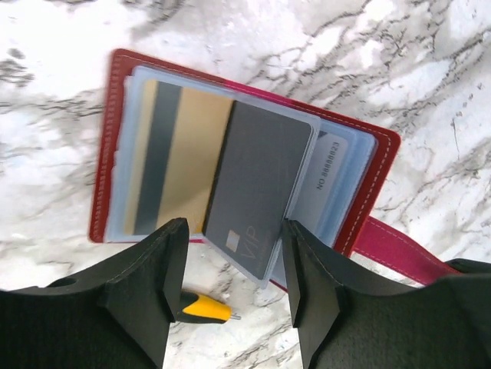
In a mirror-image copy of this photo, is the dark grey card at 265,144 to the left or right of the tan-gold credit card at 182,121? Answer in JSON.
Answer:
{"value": "left"}
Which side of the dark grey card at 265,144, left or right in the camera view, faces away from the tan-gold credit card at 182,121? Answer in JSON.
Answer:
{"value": "right"}
